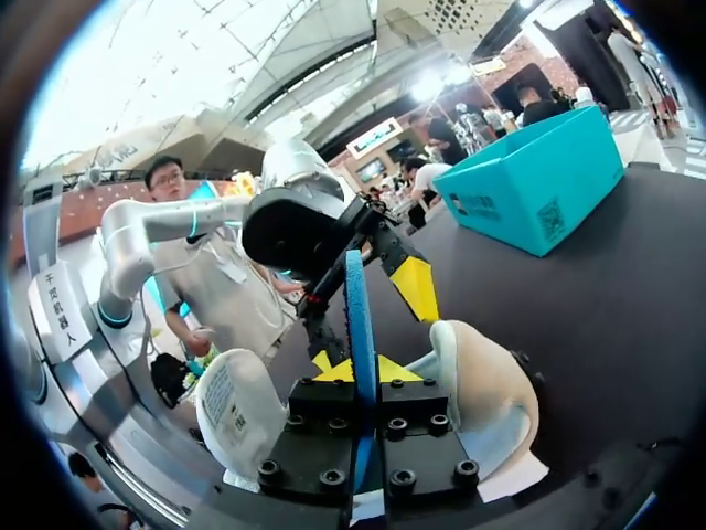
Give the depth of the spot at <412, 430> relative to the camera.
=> 2.5 in
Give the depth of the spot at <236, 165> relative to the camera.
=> 201.3 in
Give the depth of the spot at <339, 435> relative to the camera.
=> 2.4 in
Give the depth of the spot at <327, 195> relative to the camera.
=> 9.2 in
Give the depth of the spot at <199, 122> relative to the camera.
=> 125.5 in
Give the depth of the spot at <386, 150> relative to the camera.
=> 241.2 in
